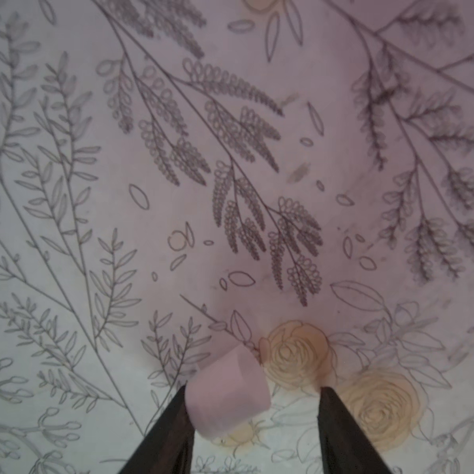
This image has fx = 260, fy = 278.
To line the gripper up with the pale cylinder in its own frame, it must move 0.6 inches up.
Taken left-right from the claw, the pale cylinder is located 0.4 inches to the left.
